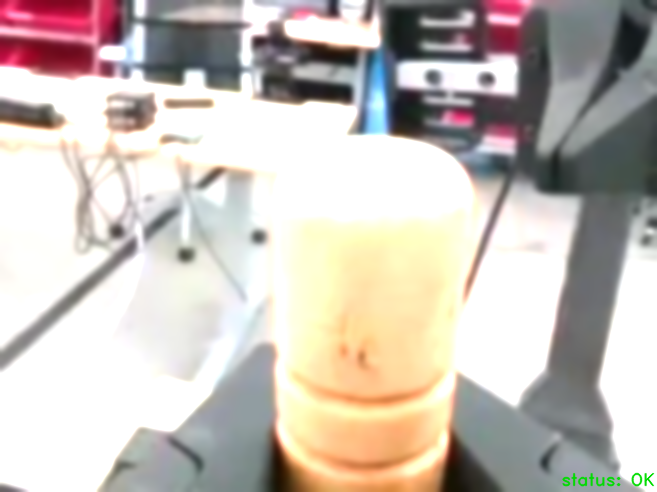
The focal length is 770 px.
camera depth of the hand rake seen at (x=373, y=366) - 6.2 cm
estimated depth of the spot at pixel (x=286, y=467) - 7.1 cm
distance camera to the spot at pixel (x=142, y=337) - 261.1 cm
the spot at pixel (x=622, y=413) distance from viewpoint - 249.7 cm
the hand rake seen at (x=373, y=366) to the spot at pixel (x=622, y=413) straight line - 265.9 cm
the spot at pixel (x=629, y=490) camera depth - 6.6 cm
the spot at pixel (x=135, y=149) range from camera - 197.2 cm
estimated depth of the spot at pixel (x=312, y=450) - 6.8 cm
